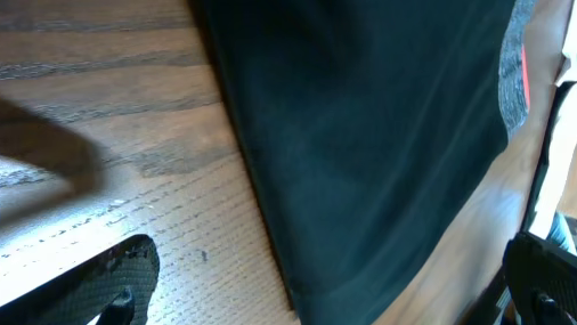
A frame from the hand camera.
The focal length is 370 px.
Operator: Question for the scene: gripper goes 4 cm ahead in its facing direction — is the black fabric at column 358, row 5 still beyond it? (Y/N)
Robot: Y
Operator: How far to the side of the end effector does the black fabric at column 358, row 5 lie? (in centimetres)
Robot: 0.9 cm right
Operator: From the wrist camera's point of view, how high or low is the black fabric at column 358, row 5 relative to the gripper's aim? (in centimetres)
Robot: 5.3 cm up
